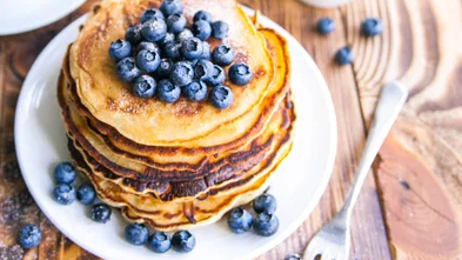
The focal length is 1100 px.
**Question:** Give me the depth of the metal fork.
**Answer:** Its depth is about 64.7 cm.

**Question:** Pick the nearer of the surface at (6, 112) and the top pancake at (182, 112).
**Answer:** That's the top pancake at (182, 112).

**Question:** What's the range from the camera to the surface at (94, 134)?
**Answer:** It's roughly 62.2 cm from the lens.

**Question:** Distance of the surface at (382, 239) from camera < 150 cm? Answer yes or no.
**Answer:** yes

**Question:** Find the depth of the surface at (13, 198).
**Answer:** Roughly 66.0 cm from the viewpoint.

